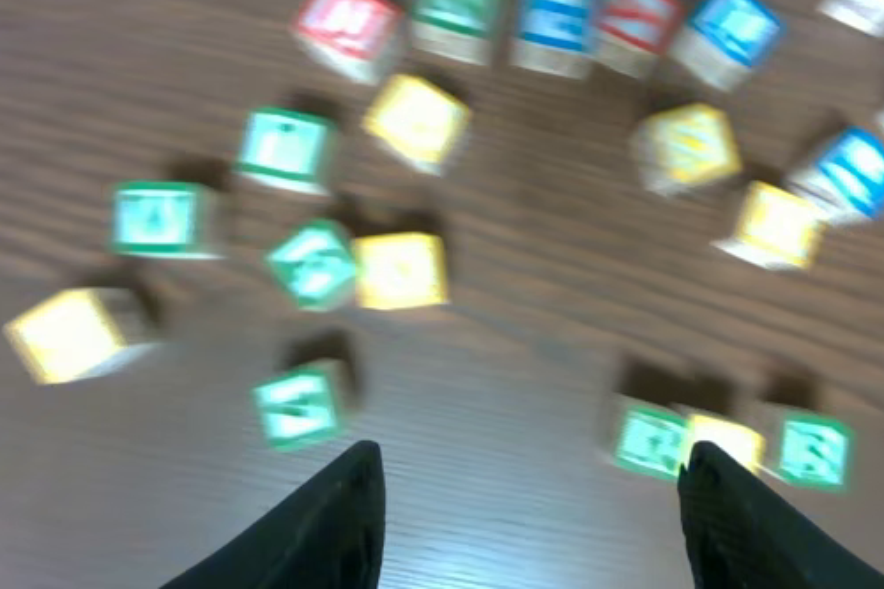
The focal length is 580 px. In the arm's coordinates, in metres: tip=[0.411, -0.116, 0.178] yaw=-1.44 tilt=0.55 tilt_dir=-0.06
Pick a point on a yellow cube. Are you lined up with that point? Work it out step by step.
Yellow cube: pixel (402, 255)
Going straight down, the gripper lands at: (483, 371)
Gap right in the image ~ -0.037 m
Gap up in the image ~ 0.052 m
Image right, in the arm's axes = (cos(yaw), sin(yaw)) = (cos(-1.44), sin(-1.44)) = (0.130, -0.991)
Image up, in the arm's axes = (-sin(yaw), cos(yaw)) = (0.991, 0.130)
Move = gap right * image right + gap up * image up = -0.037 * (0.130, -0.991) + 0.052 * (0.991, 0.130) = (0.047, 0.043) m
New position = tip + move = (0.411, -0.116) + (0.047, 0.043) = (0.458, -0.073) m
Length of the move = sqrt(0.047**2 + 0.043**2) = 0.064 m
Lined up (within 0.02 m)? 0.064 >= 0.02, so no
